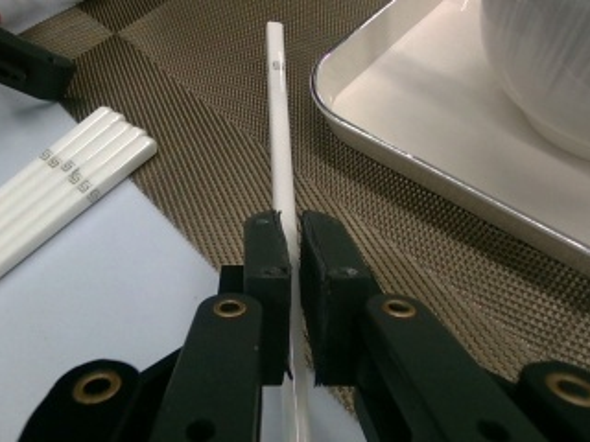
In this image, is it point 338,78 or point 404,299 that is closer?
point 404,299

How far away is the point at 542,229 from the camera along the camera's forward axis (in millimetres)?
119

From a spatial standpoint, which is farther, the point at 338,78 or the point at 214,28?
the point at 214,28

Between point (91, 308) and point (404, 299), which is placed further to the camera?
point (91, 308)

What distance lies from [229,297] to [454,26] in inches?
7.30

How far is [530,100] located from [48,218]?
168mm

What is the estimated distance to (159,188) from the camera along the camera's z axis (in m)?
0.15

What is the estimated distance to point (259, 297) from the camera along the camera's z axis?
7.4cm

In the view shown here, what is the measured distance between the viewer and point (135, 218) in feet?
0.49

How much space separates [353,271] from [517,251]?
8.6 centimetres

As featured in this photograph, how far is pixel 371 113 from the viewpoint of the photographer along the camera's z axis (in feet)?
0.55

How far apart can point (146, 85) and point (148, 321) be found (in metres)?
0.12

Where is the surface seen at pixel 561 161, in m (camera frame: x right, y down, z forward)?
(0.094, -0.021, 0.151)

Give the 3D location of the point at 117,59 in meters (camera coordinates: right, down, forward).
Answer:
(-0.093, -0.084, 0.200)

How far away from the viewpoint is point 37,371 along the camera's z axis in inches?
4.71

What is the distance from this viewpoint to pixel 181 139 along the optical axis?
0.17 meters

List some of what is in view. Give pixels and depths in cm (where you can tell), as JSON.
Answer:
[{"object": "single white chopstick", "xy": [279, 120], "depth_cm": 13.3}, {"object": "white tray", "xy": [460, 175]}]

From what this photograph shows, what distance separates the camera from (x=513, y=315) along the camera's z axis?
125mm
